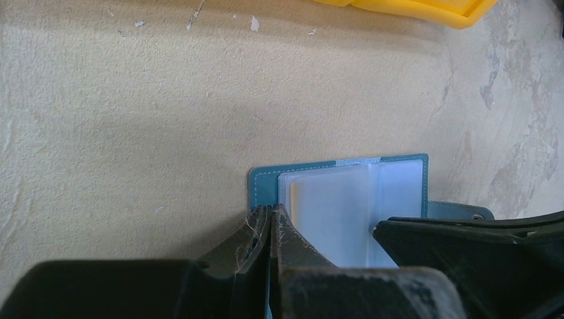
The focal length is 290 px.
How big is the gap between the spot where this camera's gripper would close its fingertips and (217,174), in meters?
0.033

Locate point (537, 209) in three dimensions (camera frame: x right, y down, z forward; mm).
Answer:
(372, 69, 419)

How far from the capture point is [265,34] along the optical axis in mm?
145

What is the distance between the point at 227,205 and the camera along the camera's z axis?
5.62 inches

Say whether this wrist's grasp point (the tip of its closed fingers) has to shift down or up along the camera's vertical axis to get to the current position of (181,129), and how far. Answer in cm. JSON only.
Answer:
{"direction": "up", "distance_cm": 3.9}

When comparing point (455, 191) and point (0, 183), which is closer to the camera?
point (0, 183)

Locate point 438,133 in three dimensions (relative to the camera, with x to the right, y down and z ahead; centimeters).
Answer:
(13.2, -2.5, 24.6)

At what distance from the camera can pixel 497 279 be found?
0.136 metres

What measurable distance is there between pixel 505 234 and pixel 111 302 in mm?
161

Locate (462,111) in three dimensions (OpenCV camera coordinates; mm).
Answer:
(166, -48, 267)

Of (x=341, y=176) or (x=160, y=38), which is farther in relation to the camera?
(x=341, y=176)

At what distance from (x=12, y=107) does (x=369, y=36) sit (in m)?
0.186

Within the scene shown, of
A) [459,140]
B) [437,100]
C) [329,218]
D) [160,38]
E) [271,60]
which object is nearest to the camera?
[160,38]

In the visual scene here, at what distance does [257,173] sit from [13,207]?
0.095 meters

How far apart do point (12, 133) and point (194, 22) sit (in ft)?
0.261

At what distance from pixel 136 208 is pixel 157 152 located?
2.5 centimetres

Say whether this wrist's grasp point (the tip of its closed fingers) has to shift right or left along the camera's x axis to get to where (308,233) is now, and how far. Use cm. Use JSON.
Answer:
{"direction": "right", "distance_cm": 2.1}

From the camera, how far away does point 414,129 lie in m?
0.226

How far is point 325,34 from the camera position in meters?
0.167

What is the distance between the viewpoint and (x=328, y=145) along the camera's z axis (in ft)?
0.579

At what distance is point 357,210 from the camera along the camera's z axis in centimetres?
19.0

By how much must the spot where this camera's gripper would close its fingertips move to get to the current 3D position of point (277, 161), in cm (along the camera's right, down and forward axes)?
(0.3, -2.6, 0.9)

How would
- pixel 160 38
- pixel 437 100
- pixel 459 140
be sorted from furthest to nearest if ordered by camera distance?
pixel 459 140, pixel 437 100, pixel 160 38

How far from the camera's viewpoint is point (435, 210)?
236 millimetres

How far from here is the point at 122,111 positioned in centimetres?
11.3

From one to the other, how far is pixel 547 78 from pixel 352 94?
15.13 inches
